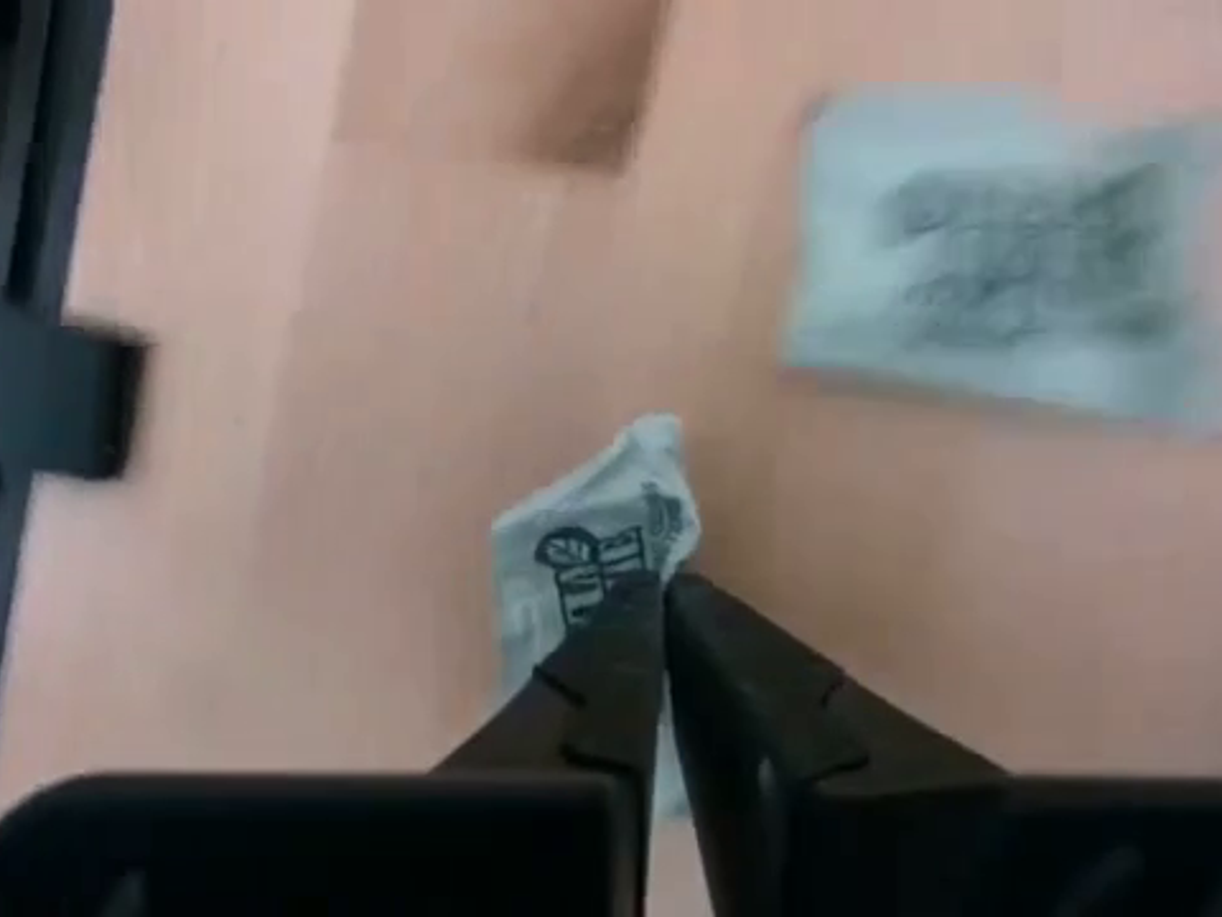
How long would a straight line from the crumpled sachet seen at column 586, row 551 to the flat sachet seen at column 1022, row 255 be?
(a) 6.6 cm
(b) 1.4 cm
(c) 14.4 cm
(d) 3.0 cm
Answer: a
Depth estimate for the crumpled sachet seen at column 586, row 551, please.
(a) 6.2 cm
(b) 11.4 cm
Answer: b
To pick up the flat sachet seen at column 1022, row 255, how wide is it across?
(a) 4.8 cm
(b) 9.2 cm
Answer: a
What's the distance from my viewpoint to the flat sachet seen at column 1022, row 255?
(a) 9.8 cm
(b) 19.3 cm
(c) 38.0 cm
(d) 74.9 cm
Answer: a
